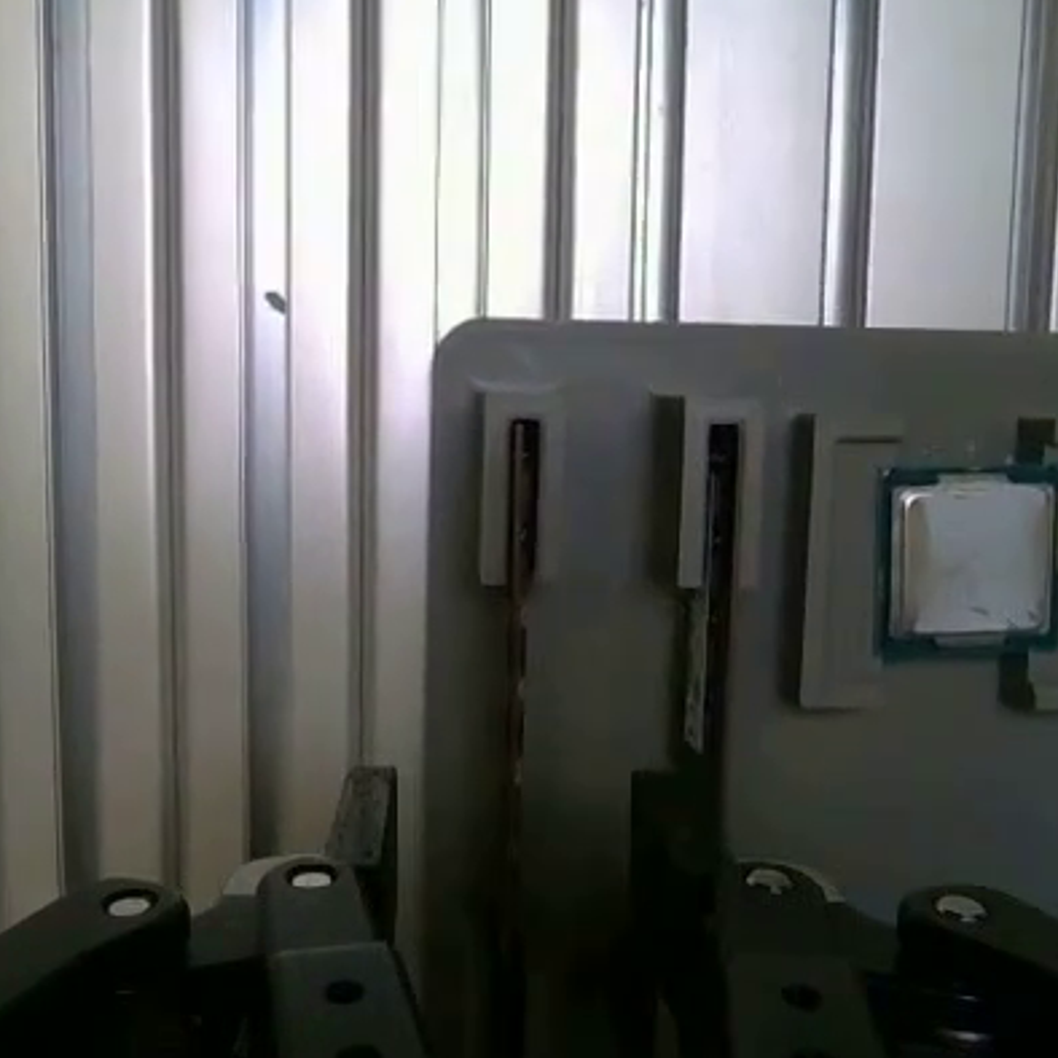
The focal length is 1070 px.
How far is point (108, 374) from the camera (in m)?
0.218
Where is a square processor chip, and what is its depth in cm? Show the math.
Position in the image: (970, 533)
Edge pixels: (970, 471), (970, 651)
Size in pixels = 651 - 471 = 180 px
True size: about 3.6 cm
Depth = focal length * true size / size in pixels = 1070 * 3.6 / 180 = 21.4 cm
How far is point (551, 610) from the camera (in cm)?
21.5
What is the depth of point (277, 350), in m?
0.219
